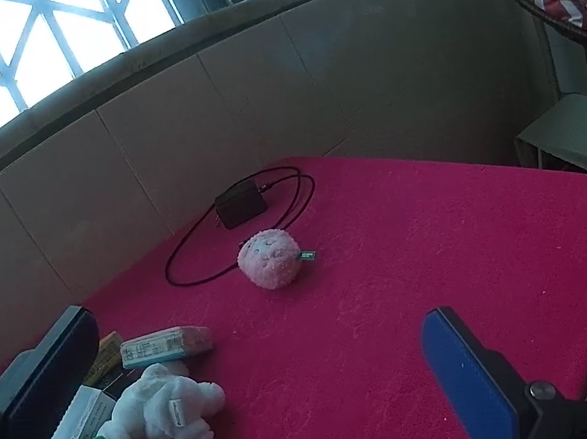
In this photo, the way the small pink plush must go, left or right, to reach the white plush toy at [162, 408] is left.
the depth move for the white plush toy to reach the small pink plush, relative to the camera, is farther
Vertical direction in the photo, the white plush toy to the small pink plush: up.
